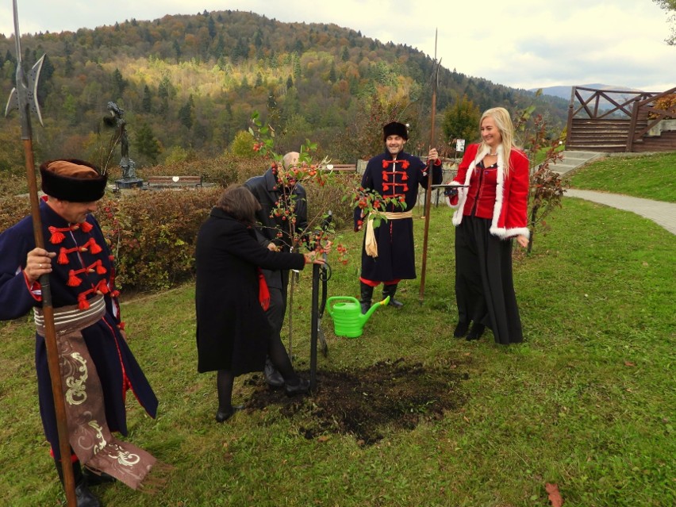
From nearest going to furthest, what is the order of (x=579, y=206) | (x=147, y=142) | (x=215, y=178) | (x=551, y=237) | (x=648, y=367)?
(x=648, y=367) < (x=551, y=237) < (x=579, y=206) < (x=215, y=178) < (x=147, y=142)

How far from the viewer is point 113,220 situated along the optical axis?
607cm

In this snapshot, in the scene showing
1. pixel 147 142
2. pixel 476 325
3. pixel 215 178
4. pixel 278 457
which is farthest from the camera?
pixel 147 142

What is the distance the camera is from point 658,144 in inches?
612

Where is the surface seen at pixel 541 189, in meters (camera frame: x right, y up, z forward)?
(3.09, 0.97, 6.43)

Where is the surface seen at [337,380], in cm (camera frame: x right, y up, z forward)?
(0, -112, 373)

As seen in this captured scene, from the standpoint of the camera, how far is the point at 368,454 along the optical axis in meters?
2.85

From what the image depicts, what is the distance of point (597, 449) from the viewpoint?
2734 millimetres

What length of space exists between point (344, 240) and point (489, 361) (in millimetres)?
5753

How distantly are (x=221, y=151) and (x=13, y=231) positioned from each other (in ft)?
219

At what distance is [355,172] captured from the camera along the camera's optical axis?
1495 centimetres

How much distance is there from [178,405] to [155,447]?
64 cm

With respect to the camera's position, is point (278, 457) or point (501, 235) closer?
point (278, 457)

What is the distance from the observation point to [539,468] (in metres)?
2.62

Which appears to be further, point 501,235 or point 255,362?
point 501,235

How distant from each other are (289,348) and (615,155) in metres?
16.9

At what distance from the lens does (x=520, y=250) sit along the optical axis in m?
7.02

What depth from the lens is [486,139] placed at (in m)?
3.90

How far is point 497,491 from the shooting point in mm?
2496

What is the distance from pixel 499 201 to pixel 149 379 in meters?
3.78

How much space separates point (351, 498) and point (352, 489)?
7 cm

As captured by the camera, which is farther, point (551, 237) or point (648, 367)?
point (551, 237)

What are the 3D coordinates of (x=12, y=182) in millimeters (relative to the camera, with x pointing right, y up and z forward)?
(-9739, 2135, 12688)
